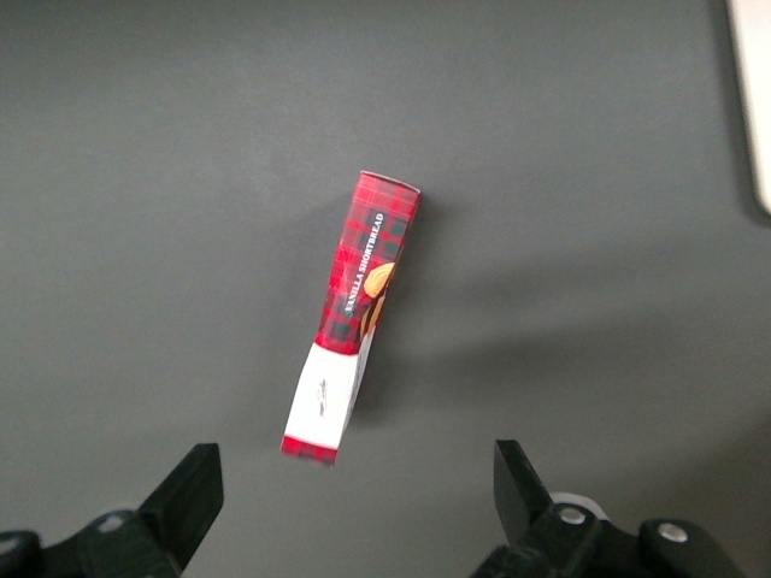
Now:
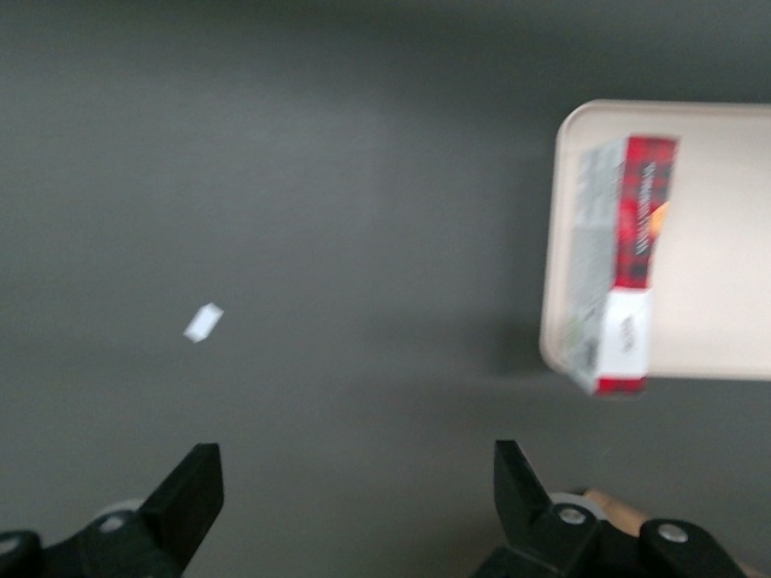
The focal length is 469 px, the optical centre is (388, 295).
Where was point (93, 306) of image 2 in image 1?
[225, 329]
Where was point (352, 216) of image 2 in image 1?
[485, 127]
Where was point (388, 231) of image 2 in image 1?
[533, 131]
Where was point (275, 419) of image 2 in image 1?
[461, 392]
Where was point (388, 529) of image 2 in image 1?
[624, 477]
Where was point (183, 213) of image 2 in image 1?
[292, 191]
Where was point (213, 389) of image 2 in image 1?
[383, 379]
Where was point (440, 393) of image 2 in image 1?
[645, 302]
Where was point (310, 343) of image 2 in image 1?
[477, 293]
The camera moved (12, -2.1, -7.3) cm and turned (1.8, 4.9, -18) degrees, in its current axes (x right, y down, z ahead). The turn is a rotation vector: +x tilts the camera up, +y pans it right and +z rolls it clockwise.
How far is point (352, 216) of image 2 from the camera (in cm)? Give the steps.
In image 1: (485, 127)
Lens distortion: small
With the camera's turn undone = (485, 127) rotated by (-1.8, -4.9, 18) degrees = (487, 177)
Disparity in x = 487 - 352 = 135 px
Pixels from centre = 487 - 388 = 99 px
Depth = (focal length × move right - pixels from centre × move ahead) / disparity = (469 × 12 - 99 × (-7.3)) / 135 = (5628 - (-722.7)) / 135 = 6350.7 / 135 = 47.0 cm
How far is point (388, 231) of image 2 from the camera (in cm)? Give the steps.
In image 1: (533, 131)
Lens distortion: small
With the camera's turn undone = (533, 131) rotated by (-1.8, -4.9, 18) degrees = (529, 196)
Disparity in x = 529 - 388 = 141 px
Pixels from centre = 529 - 388 = 141 px
Depth = (focal length × move right - pixels from centre × move ahead) / disparity = (469 × 12 - 141 × (-7.3)) / 141 = (5628 - (-1029.3)) / 141 = 6657.3 / 141 = 47.2 cm
